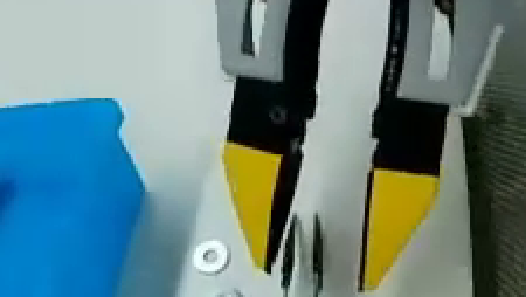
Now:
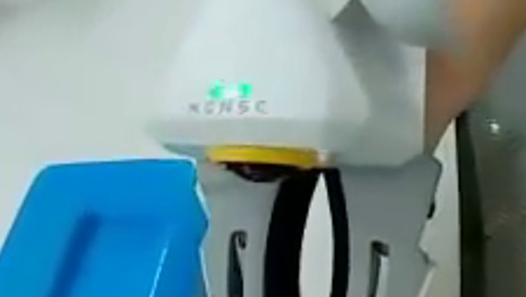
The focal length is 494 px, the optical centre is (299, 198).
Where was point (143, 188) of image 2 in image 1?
[60, 142]
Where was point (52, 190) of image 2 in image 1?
out of view
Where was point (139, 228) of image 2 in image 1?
[59, 193]
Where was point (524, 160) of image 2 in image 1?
out of view
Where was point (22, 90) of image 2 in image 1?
out of view
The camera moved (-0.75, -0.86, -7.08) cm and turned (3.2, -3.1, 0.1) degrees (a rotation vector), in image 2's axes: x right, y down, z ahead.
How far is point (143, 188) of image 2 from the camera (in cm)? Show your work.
Same point in image 1: (60, 142)
Lens distortion: too large to triangulate
Depth ≈ 29.7 cm
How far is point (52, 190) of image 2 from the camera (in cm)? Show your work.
Same point in image 1: out of view, so can't triangulate
Depth ≈ 29.8 cm
